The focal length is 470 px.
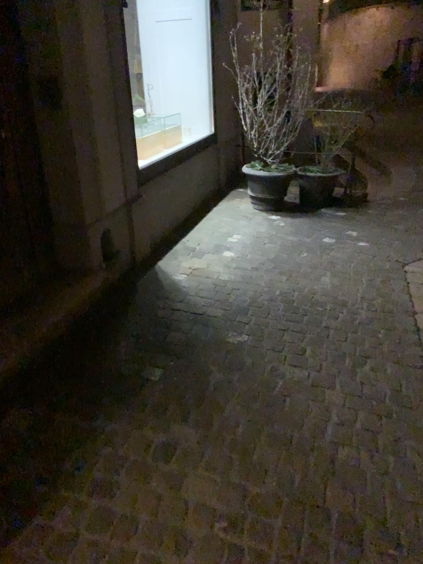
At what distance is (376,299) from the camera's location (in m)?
2.99

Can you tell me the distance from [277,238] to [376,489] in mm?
2692

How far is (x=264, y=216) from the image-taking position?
15.5 feet

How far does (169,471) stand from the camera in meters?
1.67

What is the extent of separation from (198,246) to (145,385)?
184 centimetres

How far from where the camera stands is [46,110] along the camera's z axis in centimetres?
255

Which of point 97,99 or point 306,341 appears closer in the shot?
point 306,341

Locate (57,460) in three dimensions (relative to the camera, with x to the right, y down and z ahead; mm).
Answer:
(-565, 680, 1715)

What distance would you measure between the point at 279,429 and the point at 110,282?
63.2 inches

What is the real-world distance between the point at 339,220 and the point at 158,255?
1987 mm

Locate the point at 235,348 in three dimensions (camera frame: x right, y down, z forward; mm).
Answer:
(131, 376, 2422)

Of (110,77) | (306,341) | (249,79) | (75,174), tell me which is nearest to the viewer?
(306,341)

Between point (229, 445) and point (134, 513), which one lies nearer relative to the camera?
point (134, 513)

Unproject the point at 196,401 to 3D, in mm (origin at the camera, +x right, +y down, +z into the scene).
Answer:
(-64, 548, 2039)

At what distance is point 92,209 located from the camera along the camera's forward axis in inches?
109

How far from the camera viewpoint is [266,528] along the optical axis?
1480mm

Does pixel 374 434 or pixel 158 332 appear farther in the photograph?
pixel 158 332

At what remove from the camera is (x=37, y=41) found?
7.87 ft

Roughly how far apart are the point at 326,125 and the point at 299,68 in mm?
681

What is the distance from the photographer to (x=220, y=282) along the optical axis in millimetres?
3168

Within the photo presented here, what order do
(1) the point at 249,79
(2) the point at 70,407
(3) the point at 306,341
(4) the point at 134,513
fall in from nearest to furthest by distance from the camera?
1. (4) the point at 134,513
2. (2) the point at 70,407
3. (3) the point at 306,341
4. (1) the point at 249,79

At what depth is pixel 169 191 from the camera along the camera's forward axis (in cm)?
402

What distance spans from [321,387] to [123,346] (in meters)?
1.02
